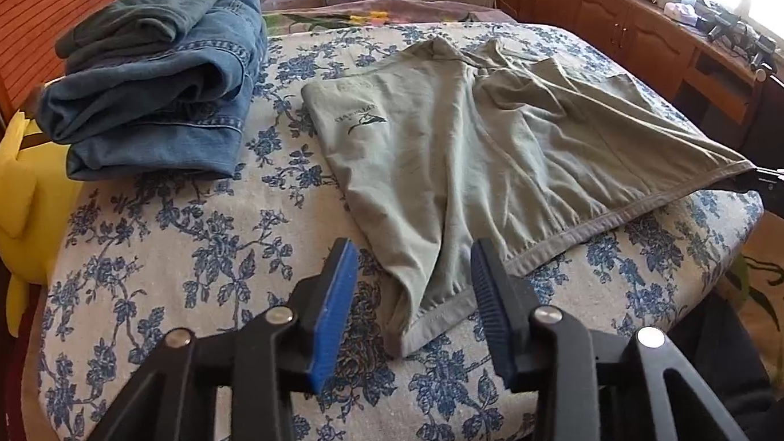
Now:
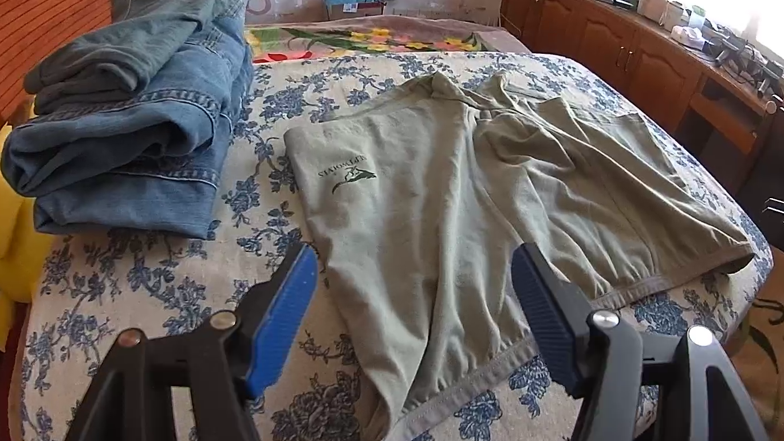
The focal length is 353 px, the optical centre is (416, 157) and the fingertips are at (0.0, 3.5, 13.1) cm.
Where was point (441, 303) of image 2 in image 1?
[451, 216]
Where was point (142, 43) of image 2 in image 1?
[177, 4]
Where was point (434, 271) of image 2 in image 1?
[443, 191]
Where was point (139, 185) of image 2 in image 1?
[170, 131]
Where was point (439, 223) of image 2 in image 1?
[446, 154]
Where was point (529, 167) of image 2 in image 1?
[524, 111]
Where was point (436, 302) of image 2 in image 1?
[447, 216]
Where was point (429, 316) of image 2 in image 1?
[441, 226]
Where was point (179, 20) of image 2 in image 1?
out of view
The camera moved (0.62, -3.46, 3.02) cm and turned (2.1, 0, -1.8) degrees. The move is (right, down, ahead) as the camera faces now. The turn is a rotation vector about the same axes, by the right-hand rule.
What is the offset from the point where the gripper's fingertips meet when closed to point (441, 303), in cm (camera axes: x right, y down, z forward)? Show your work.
Same point in image 1: (451, 216)
Lens distortion: too large to triangulate
Estimated depth: about 17.3 cm
Right of the camera: about 1.3 cm
Down from the camera: about 7.7 cm
From the fingertips = (right, down, depth) - fingertips = (1.3, 7.7, 17.3) - (0.0, 3.5, 13.1) = (1.3, 4.2, 4.2) cm
Would closing now pinch that exact spot? no
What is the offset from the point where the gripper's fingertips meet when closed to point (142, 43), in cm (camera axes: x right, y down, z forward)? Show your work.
Same point in image 1: (177, 4)
Lens distortion: too large to triangulate
Estimated depth: about 16.3 cm
Right of the camera: about -17.2 cm
Down from the camera: about -7.2 cm
From the fingertips = (right, down, depth) - fingertips = (-17.2, -7.2, 16.3) - (0.0, 3.5, 13.1) = (-17.2, -10.7, 3.2) cm
Would closing now pinch that exact spot? no
